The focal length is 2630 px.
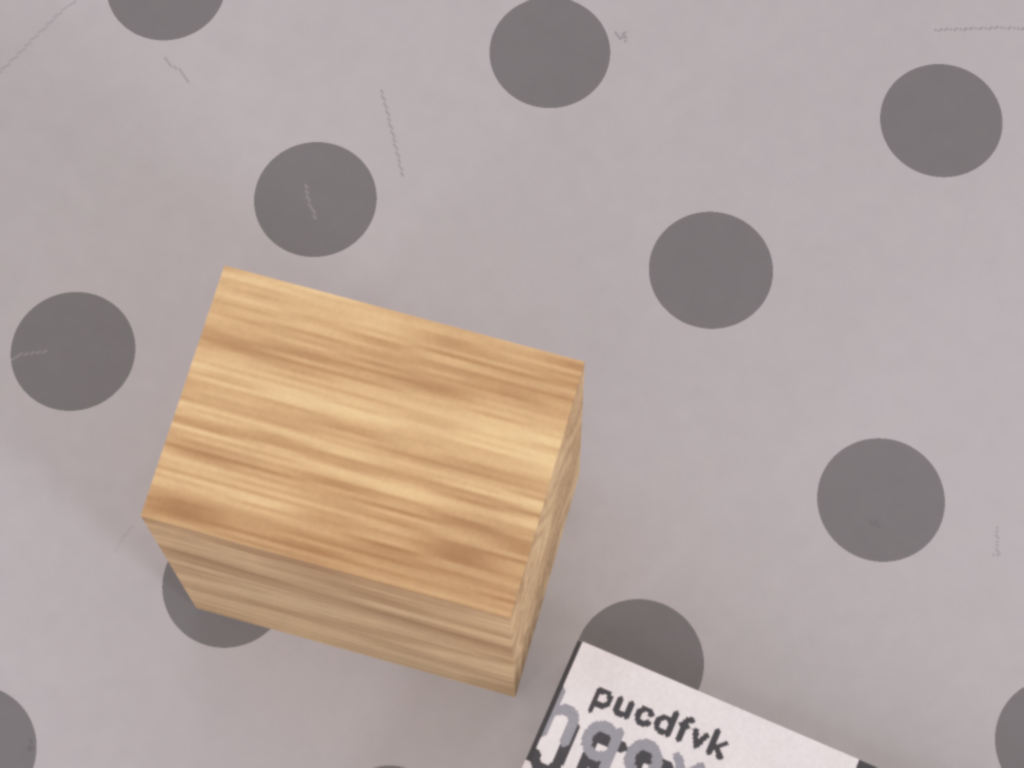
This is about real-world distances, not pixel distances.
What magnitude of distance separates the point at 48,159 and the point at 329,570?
0.135 m

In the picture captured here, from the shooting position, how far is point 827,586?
48.8 cm

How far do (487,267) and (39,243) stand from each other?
0.087m

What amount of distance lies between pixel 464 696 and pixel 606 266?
88 millimetres

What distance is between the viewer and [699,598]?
48.8cm

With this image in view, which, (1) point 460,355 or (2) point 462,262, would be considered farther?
(2) point 462,262

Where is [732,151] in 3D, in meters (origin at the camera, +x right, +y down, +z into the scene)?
(0.043, -0.045, 0.514)

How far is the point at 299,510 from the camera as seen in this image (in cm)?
42.1

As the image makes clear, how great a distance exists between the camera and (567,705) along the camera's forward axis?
0.465m

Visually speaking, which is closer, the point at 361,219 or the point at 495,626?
the point at 495,626

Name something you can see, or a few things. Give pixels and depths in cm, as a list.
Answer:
- block (369, 479): 42.3 cm

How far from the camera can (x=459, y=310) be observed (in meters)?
0.505

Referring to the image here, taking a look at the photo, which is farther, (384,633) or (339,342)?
(384,633)

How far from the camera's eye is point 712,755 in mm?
462

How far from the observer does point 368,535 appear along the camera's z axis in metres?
0.420

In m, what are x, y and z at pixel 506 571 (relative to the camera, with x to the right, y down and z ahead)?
(-0.001, 0.030, 0.418)

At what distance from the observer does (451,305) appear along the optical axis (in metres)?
0.505

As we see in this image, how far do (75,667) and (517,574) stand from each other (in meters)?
0.108
